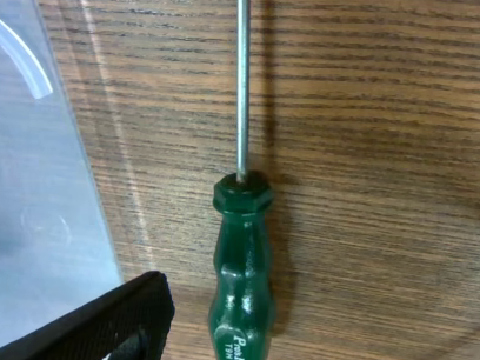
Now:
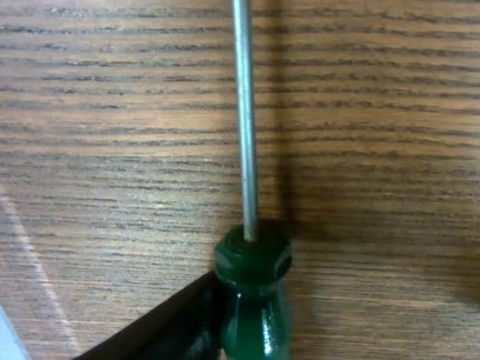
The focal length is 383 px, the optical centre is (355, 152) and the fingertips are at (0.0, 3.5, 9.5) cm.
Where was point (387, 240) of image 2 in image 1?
[406, 196]
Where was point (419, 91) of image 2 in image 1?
[437, 72]
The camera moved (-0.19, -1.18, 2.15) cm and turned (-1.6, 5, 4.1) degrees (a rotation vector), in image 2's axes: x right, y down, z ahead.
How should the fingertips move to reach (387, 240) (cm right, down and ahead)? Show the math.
Match in image 1: (406, 196)
Lens distortion: small
Without the rotation = (406, 196) rotated by (1.6, -5, -4.1) degrees = (375, 182)
Shift in y = 182 - 240 = -58 px
Pixels from centre = 182 - 152 = 30 px
Depth = (focal length * move down - pixels from centre * move ahead) / shift = (383 * (-1.18) - 30 * 2.15) / (-58) = (-451.94 - 64.5) / (-58) = -516.44 / (-58) = 8.9 cm
Right of the camera = (x - centre x) * depth / focal length = (387 - 355) * 8.9 / 383 = 0.7 cm
Down from the camera = (y - centre y) * depth / focal length = (240 - 152) * 8.9 / 383 = 2.0 cm
From the fingertips = (right, down, depth) - fingertips = (0.7, 2.0, 8.9) - (0.0, 3.5, 9.5) = (0.7, -1.5, -0.6) cm
Would the fingertips close on that exact spot? maybe
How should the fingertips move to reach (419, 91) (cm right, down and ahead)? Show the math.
Match in image 1: (437, 72)
Lens distortion: small
Without the rotation = (437, 72) rotated by (1.6, -5, -4.1) degrees = (397, 58)
Shift in y = 58 - 91 = -33 px
Pixels from centre = 58 - 152 = -94 px
Depth = (focal length * move down - pixels from centre * move ahead) / shift = (383 * (-1.18) - (-94) * 2.15) / (-33) = (-451.94 - (-202.1)) / (-33) = -249.84 / (-33) = 7.6 cm
Right of the camera = (x - centre x) * depth / focal length = (419 - 355) * 7.6 / 383 = 1.3 cm
Down from the camera = (y - centre y) * depth / focal length = (91 - 152) * 7.6 / 383 = -1.2 cm
From the fingertips = (right, down, depth) - fingertips = (1.3, -1.2, 7.6) - (0.0, 3.5, 9.5) = (1.3, -4.7, -1.9) cm
Would the fingertips close on that exact spot? no
